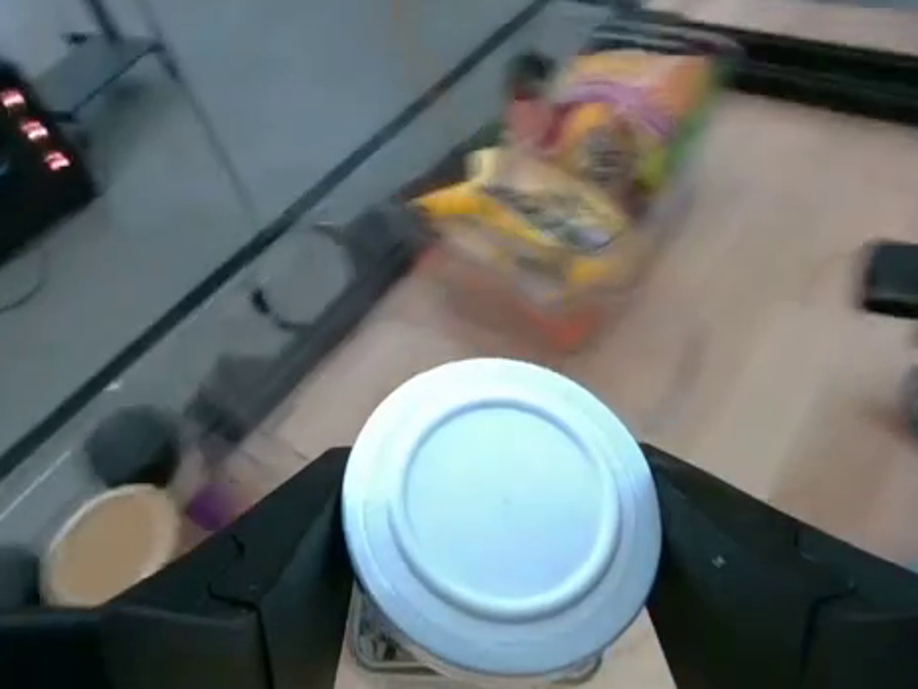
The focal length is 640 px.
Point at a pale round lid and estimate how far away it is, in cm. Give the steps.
Pixel: (501, 511)
Edge pixels: (342, 509), (662, 528)
Span in the image = √((662 − 342)² + (528 − 509)²) = 321 px
True span ≈ 4.4 cm
Depth = focal length × true span / span in the image = 640 × 4.4 / 321 = 8.8 cm
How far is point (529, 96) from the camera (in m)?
0.443
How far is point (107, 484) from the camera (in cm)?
30.4
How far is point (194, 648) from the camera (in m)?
0.048
